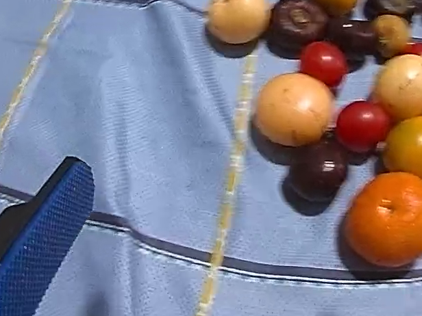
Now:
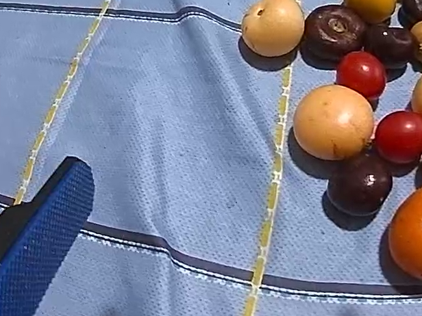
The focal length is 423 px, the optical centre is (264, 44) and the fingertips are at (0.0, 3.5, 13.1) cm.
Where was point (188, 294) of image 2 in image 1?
[149, 274]
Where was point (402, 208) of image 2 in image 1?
[360, 195]
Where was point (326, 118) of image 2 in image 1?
[286, 105]
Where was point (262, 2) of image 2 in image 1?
out of view
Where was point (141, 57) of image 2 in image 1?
[107, 40]
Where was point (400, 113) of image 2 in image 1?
[360, 103]
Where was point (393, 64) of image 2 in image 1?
[354, 56]
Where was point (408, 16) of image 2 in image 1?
[371, 10]
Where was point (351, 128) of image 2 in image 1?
[310, 116]
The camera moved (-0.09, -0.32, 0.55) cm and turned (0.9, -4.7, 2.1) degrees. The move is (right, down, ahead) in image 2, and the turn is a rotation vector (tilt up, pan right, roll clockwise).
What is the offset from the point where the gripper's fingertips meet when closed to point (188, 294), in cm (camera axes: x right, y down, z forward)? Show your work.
In image 1: (149, 274)
Lens distortion: too large to triangulate
Depth by eye ≈ 17.7 cm
Right of the camera ≈ -3.7 cm
Down from the camera ≈ 12.1 cm
From the fingertips = (right, down, depth) - fingertips = (-3.7, 12.1, 17.7) - (0.0, 3.5, 13.1) = (-3.7, 8.6, 4.6) cm
Is that point where the fingertips would close? no
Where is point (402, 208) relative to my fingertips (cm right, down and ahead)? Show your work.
In image 1: (360, 195)
Lens distortion: too large to triangulate
Depth by eye ≈ 17.8 cm
Right of the camera ≈ 6.4 cm
Down from the camera ≈ 7.6 cm
From the fingertips = (right, down, depth) - fingertips = (6.4, 7.6, 17.8) - (0.0, 3.5, 13.1) = (6.4, 4.1, 4.7) cm
Is that point where the fingertips would close? no
